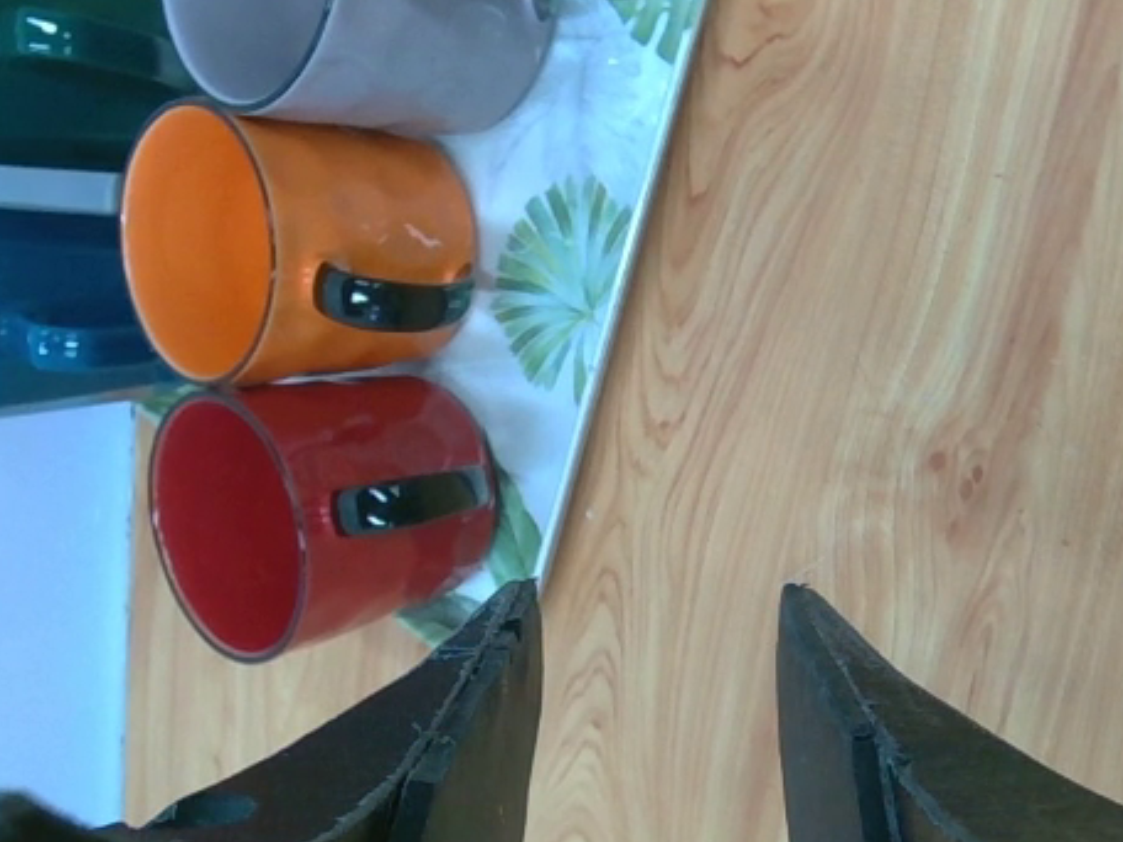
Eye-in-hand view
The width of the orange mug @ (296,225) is 0.074 meters.
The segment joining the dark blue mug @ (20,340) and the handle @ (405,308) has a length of 0.162 meters.
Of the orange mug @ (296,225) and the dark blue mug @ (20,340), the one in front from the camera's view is the orange mug.
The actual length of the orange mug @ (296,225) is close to 0.113 meters.
